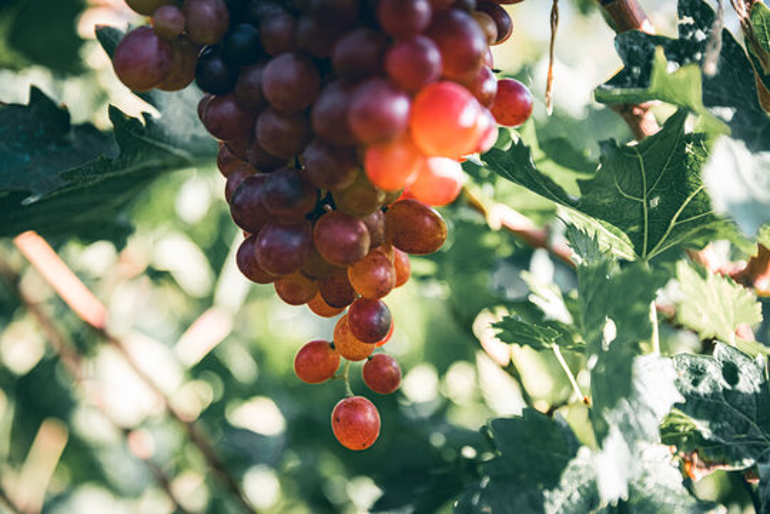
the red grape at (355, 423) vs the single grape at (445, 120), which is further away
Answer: The red grape
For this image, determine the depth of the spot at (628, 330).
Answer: Around 0.305 metres
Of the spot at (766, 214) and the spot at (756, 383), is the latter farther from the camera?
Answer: Yes
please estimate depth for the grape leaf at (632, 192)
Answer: Around 0.346 metres
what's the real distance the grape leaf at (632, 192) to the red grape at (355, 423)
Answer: Around 0.127 metres
